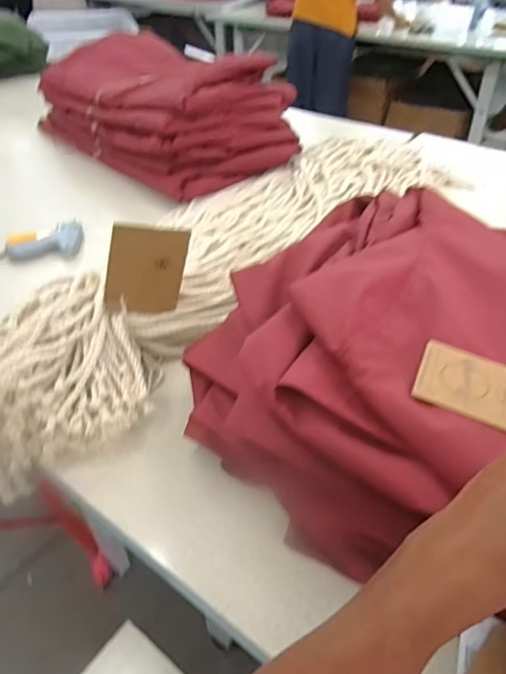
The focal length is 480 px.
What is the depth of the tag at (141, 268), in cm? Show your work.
Edges: (152, 227), (141, 313)
Real size ≈ 9.9 cm
Size in the image = √((152 - 141)² + (313 - 227)²) = 87 px
Depth = focal length × real size / size in the image = 480 × 9.9 / 87 = 54.6 cm
